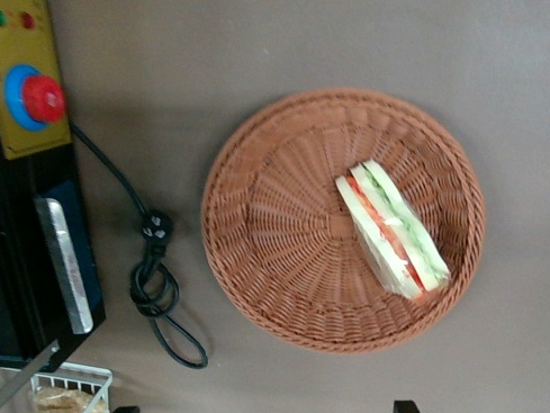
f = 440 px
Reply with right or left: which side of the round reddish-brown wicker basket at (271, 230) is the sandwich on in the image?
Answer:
Right.
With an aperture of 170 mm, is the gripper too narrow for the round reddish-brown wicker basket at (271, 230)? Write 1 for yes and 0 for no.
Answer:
1
